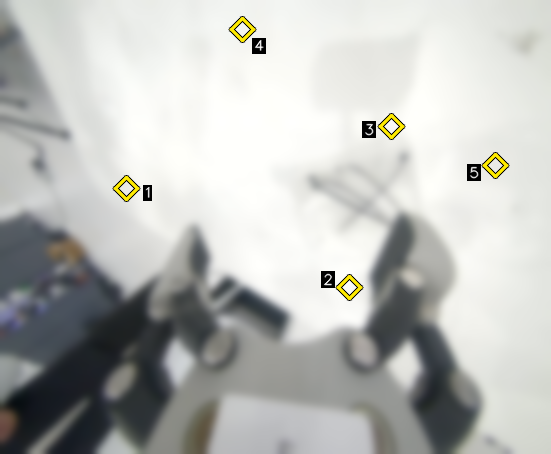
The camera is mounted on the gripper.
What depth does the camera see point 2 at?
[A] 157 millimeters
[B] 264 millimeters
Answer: [B] 264 millimeters
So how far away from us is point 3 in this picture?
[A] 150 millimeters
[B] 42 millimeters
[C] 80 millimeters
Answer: [A] 150 millimeters
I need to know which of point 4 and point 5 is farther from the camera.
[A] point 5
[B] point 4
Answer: [B] point 4
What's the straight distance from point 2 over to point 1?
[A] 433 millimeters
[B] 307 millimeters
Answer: [A] 433 millimeters
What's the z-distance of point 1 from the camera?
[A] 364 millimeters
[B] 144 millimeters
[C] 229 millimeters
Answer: [A] 364 millimeters
